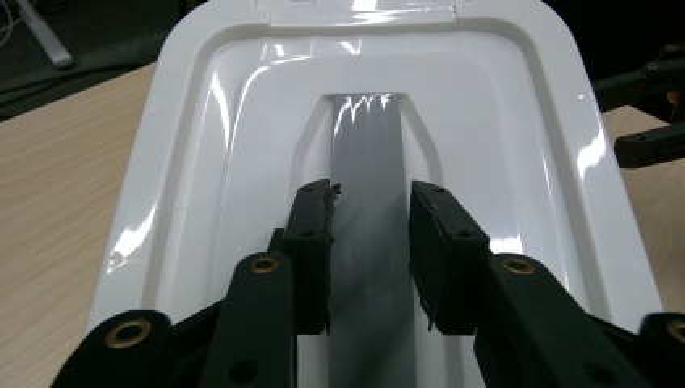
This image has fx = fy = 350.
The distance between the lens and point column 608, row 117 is 43 centimetres.
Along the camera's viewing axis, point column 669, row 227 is 33 centimetres out.
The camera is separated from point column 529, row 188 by 13 centimetres.
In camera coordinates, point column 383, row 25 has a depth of 17 centimetres.
